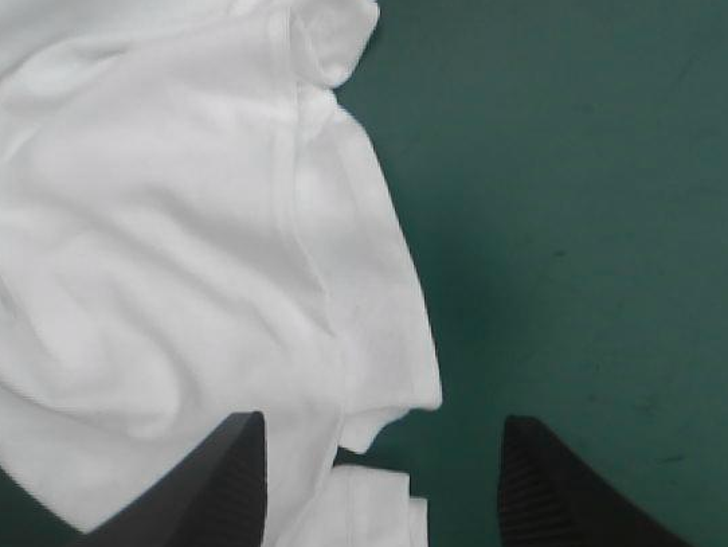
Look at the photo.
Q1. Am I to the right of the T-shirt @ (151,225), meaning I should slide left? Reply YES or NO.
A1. YES

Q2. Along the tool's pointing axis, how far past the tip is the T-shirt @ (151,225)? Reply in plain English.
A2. Around 14.8 cm forward.

